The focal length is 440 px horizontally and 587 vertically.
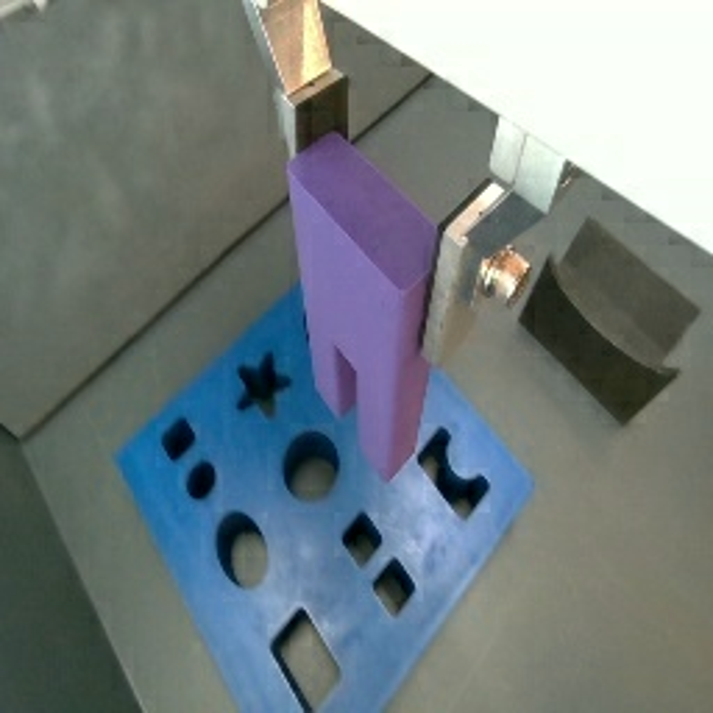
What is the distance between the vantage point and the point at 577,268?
0.449 meters

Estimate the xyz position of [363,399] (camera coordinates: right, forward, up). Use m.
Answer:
(0.006, 0.182, -0.012)

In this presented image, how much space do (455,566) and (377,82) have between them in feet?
1.389

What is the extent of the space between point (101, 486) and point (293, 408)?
181 mm

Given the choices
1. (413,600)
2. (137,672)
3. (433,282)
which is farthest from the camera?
(137,672)

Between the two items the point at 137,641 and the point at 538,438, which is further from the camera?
the point at 538,438

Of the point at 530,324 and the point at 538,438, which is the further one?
the point at 530,324

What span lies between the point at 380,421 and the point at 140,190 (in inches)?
13.48

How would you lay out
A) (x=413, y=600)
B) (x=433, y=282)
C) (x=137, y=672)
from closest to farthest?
(x=433, y=282) < (x=413, y=600) < (x=137, y=672)

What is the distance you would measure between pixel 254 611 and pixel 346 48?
445mm

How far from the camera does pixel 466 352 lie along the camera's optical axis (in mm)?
424

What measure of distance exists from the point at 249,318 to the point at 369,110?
9.76 inches

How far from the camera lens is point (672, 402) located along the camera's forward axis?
0.405 metres

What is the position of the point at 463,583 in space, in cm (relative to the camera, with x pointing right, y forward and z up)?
(8.0, 30.1, -11.6)

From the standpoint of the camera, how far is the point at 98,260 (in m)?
0.400

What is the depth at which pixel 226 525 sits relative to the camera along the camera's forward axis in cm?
32.8

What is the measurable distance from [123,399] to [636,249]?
0.540 m

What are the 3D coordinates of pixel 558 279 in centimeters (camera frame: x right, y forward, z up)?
(18.3, 37.7, 5.2)

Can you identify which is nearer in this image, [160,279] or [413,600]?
[413,600]

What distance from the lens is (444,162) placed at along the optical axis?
516 mm

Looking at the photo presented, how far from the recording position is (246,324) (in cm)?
43.5

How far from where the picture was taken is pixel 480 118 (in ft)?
1.787

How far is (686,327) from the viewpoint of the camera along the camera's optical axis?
0.405 metres
